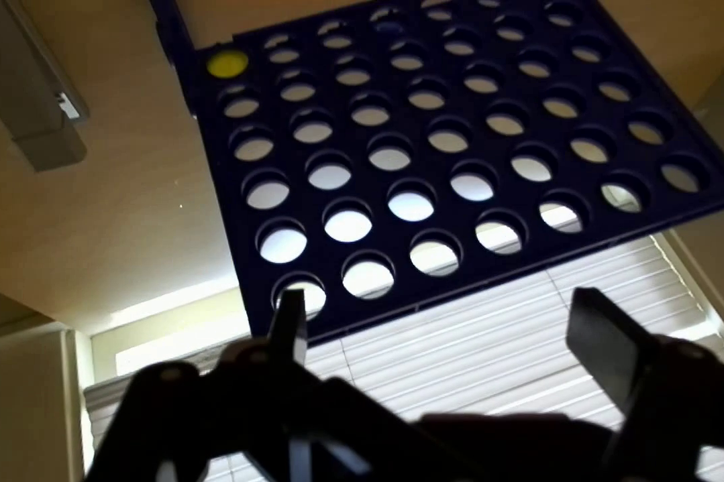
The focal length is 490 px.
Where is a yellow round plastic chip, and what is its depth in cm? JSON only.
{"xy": [228, 64], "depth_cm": 30.3}
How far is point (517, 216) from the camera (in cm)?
24.6
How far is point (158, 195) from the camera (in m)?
0.499
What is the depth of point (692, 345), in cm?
11.7
